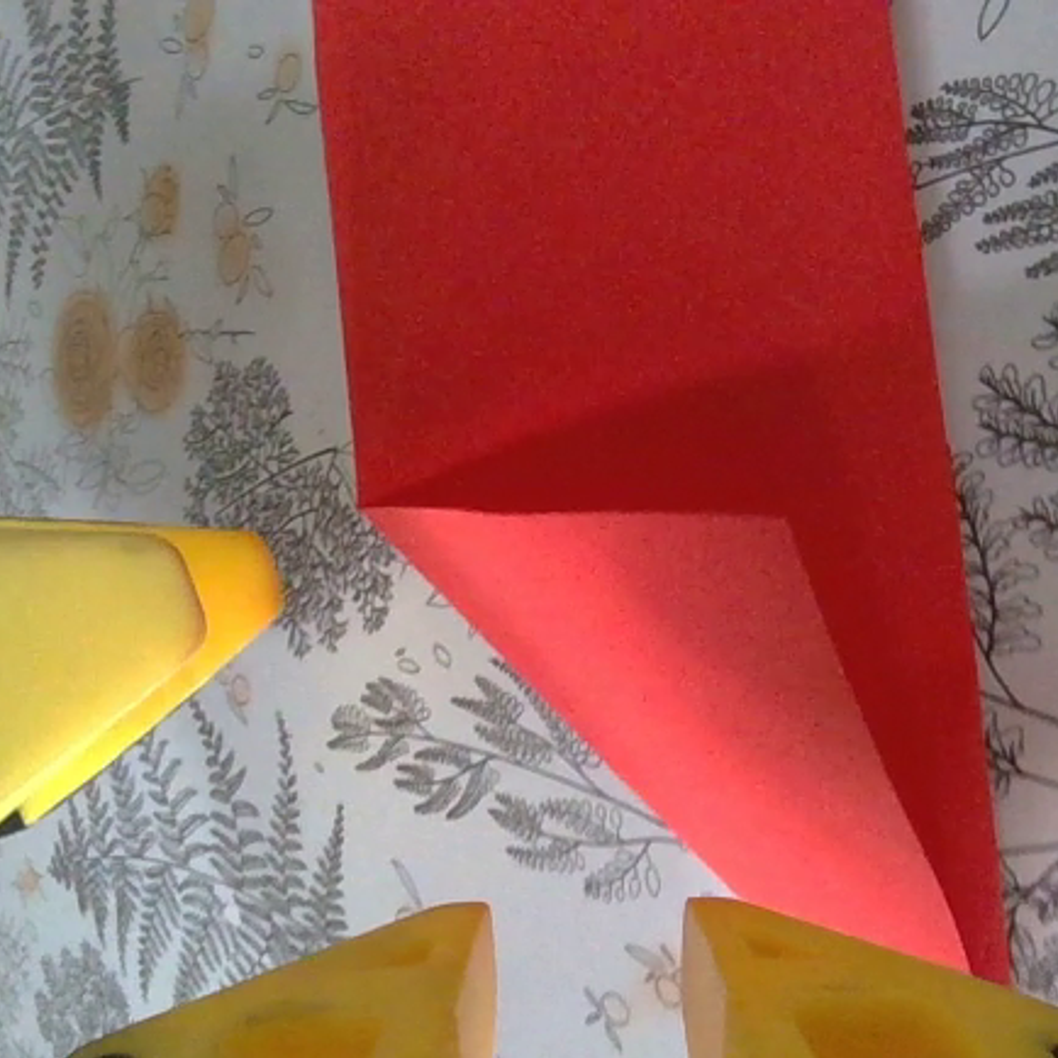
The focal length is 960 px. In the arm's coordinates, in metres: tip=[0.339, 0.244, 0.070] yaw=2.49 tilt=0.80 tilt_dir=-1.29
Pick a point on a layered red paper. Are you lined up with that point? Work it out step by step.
Layered red paper: pixel (649, 427)
Going straight down, the gripper lands at: (790, 849)
Error right in the picture ≈ -0.021 m
Error up in the picture ≈ 0.059 m
Picture right, in the arm's axes = (cos(yaw), sin(yaw)) = (cos(2.49), sin(2.49)) = (-0.795, 0.606)
Picture up, in the arm's axes = (-sin(yaw), cos(yaw)) = (-0.606, -0.795)
Move = error right × picture right + error up × picture up = -0.021 × (-0.795, 0.606) + 0.059 × (-0.606, -0.795) = (-0.019, -0.060) m
New position = tip + move = (0.339, 0.244) + (-0.019, -0.060) = (0.320, 0.184) m
Distance to move = √((-0.019)² + (-0.060)²) = 0.063 m
Lined up (within 0.02 m)? 0.063 ≥ 0.02, so no
